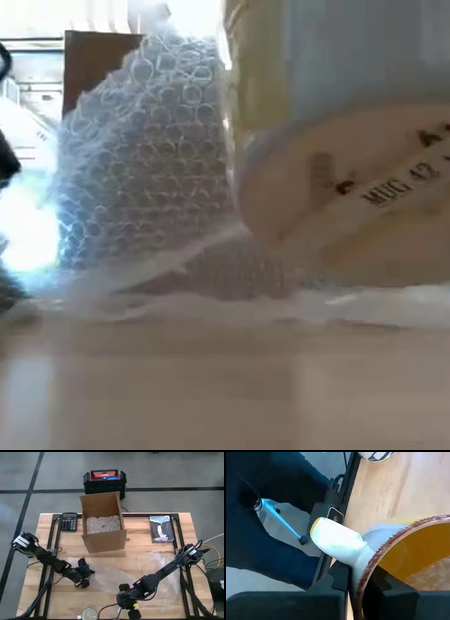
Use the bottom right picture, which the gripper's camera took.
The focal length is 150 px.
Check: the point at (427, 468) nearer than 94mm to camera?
Nope

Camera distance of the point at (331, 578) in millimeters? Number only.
68

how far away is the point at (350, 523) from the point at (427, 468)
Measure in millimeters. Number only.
120

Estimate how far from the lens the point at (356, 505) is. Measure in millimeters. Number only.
212

